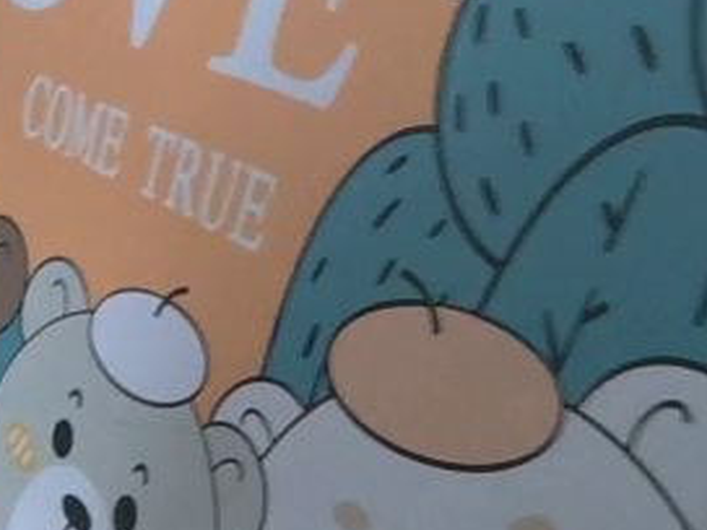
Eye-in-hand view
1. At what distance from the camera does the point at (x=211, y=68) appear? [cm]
Somewhere near 10.0 centimeters.
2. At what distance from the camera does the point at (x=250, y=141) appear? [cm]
Somewhere near 9.6 centimeters.
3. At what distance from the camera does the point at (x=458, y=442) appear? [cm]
Somewhere near 8.0 centimeters.
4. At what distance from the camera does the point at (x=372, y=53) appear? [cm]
Somewhere near 8.7 centimeters.
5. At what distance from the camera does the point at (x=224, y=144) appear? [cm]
Somewhere near 9.8 centimeters.
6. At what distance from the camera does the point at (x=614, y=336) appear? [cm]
Somewhere near 7.3 centimeters.
